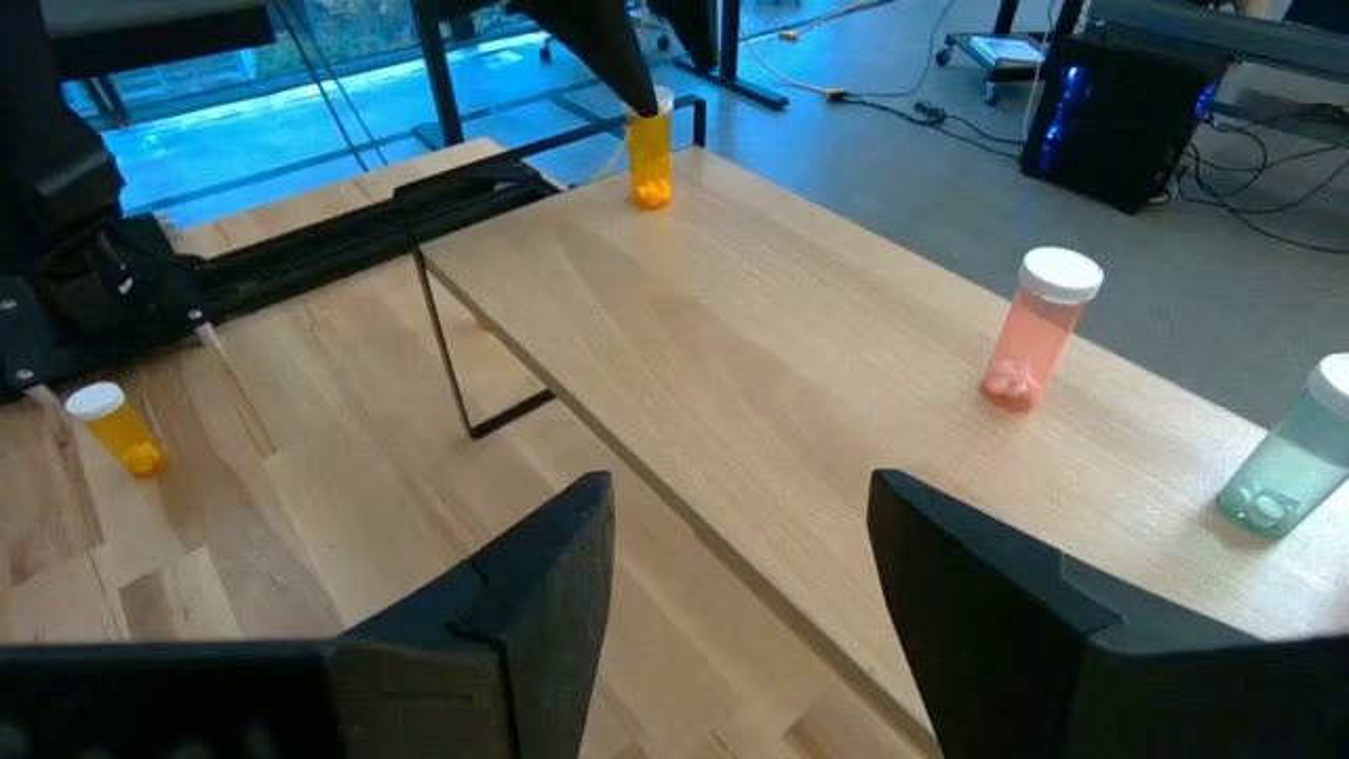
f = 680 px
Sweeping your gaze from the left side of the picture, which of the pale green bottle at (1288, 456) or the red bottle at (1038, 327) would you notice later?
the pale green bottle

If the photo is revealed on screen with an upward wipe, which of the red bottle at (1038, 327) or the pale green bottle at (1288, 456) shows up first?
the pale green bottle

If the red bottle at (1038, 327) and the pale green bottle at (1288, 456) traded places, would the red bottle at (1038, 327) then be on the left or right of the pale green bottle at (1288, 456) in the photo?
right

